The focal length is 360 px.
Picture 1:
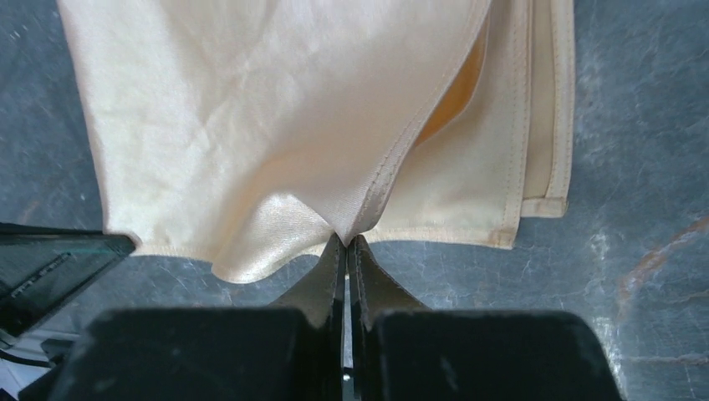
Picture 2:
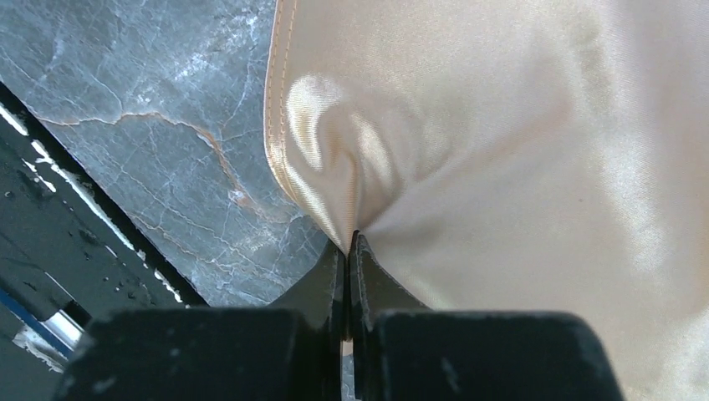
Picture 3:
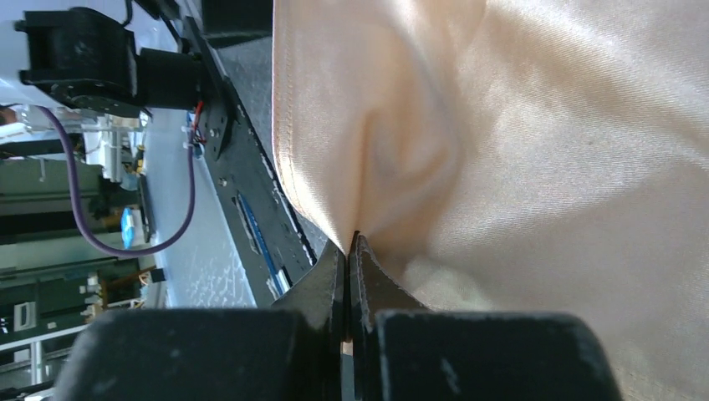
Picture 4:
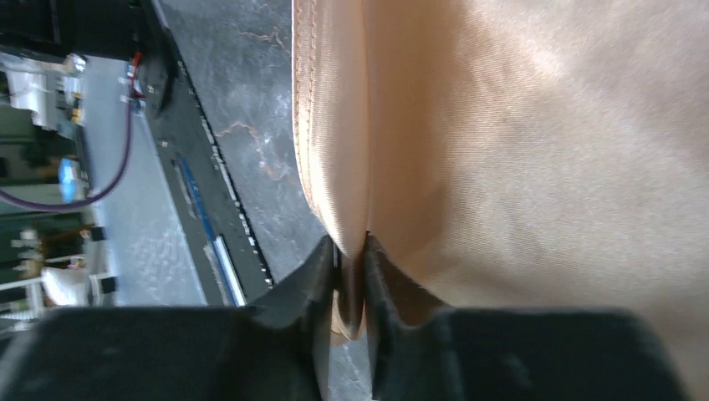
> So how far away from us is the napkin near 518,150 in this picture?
12.1 cm.
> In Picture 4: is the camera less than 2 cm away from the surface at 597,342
No.
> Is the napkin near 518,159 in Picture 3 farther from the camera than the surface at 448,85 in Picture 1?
No.
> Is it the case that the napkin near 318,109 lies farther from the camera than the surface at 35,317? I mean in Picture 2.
No.
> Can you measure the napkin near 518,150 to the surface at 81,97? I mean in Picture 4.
87.0 cm.
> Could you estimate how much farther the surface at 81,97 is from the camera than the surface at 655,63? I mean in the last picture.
62.6 cm.
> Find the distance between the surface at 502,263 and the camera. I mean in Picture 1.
18.5 cm.
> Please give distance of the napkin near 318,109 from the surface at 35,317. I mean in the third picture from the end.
15.5 cm.
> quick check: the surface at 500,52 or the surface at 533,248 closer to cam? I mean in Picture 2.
The surface at 500,52.
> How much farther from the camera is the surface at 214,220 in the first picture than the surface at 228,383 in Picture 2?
22.4 cm.
